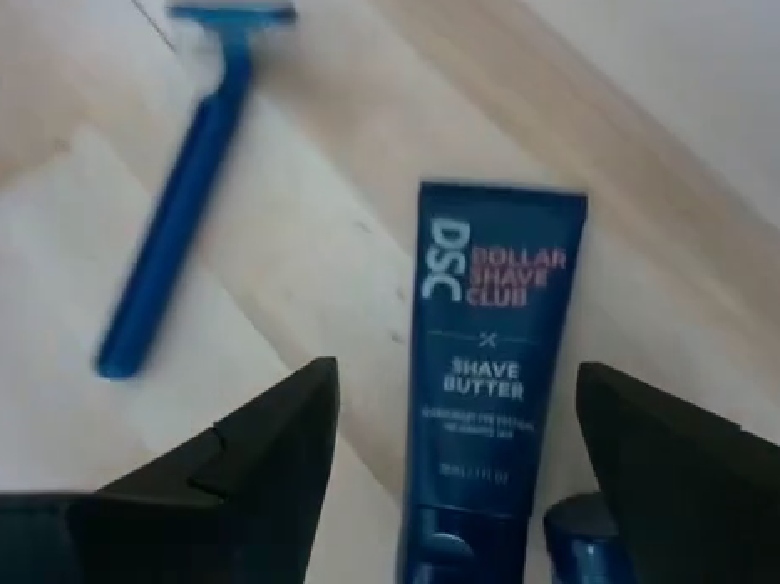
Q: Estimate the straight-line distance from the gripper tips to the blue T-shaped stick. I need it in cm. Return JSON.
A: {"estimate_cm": 10.4}
